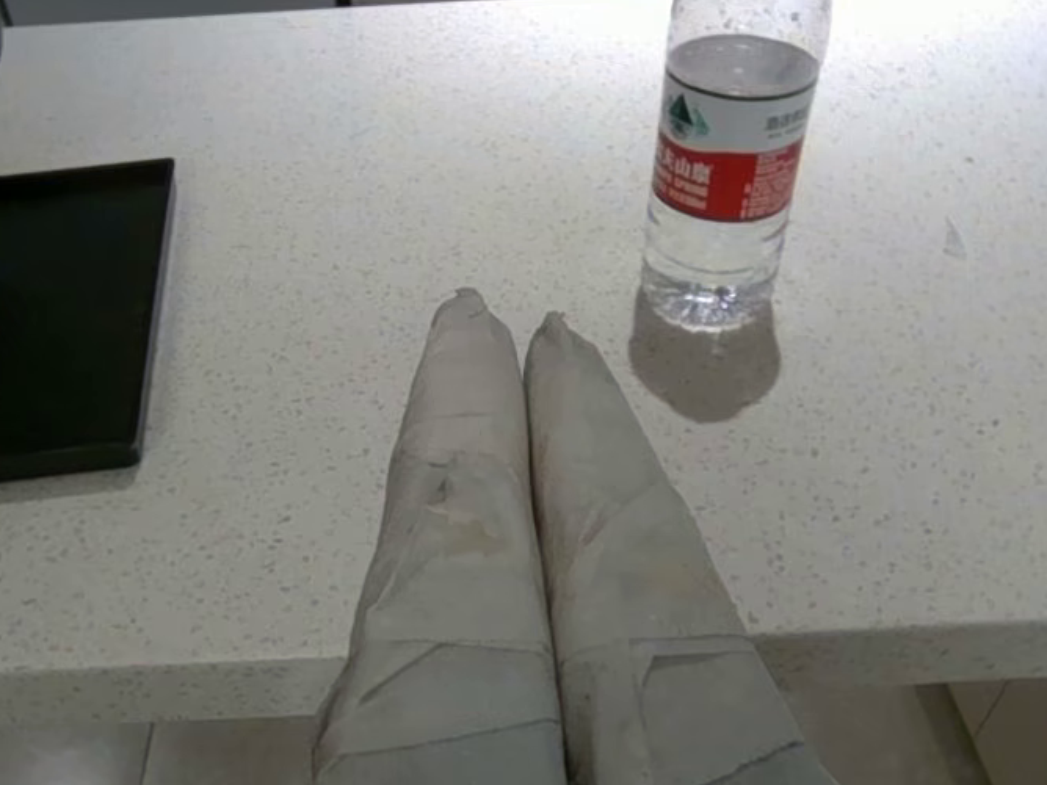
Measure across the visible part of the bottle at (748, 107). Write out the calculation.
Actual span ≈ 6.1 cm
Edges: (660, 97), (810, 115)
Span in pixels = √((810 − 660)² + (115 − 97)²) = 151 px
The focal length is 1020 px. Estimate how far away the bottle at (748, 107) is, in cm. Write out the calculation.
Depth = focal length × actual span / span in pixels = 1020 × 6.1 / 151 = 41.2 cm
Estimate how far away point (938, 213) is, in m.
0.55
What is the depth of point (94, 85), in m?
0.70
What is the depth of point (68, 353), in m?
0.49
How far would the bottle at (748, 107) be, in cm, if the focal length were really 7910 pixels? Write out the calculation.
Depth = focal length × actual span / span in pixels = 7910 × 6.1 / 151 = 319.5 cm
